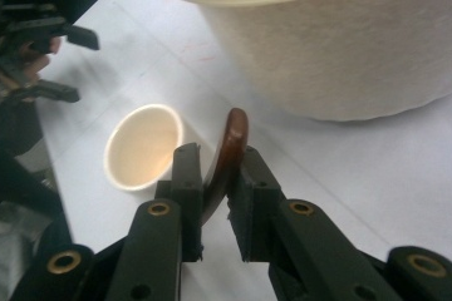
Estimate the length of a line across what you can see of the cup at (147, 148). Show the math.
Physical size ≈ 6.5 cm
Opposite edges: (105, 164), (194, 132)
Apparent size = √((194 − 105)² + (164 − 132)²) = 95 px
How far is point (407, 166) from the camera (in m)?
0.16
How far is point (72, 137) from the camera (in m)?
0.34
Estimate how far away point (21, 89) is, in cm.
27.7
